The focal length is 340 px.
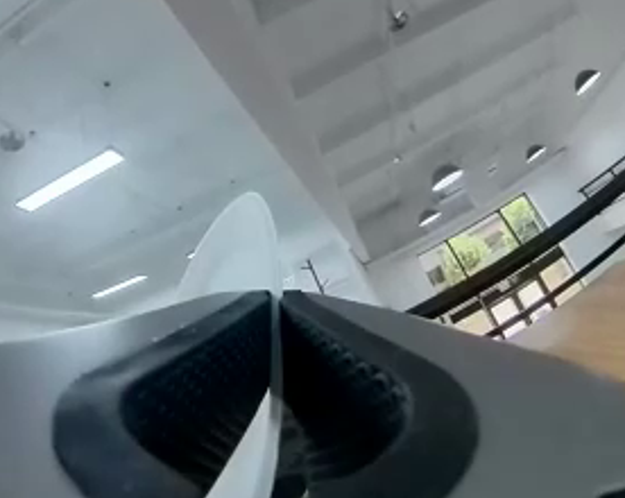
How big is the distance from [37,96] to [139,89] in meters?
1.068

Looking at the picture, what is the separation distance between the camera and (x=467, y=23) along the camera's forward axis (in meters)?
4.148

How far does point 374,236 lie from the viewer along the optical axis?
9.689 metres

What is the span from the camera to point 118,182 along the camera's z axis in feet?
14.727

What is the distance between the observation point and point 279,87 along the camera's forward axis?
1.631m

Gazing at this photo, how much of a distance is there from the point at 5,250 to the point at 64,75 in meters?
4.342

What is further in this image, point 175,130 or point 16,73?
point 175,130

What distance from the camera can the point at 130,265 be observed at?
7.042 meters

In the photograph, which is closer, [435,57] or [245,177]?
[435,57]

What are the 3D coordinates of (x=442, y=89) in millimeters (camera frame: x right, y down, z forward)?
(2330, -2605, 5303)

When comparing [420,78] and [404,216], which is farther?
[404,216]

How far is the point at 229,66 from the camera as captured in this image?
4.314ft

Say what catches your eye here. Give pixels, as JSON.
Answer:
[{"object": "container", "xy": [234, 241]}]

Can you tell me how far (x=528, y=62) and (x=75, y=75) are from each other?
784.1cm

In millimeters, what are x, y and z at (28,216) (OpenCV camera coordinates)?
(-4350, -205, 4353)

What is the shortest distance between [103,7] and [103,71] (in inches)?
29.61

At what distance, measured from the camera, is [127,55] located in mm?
2553

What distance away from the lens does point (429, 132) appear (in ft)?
22.007
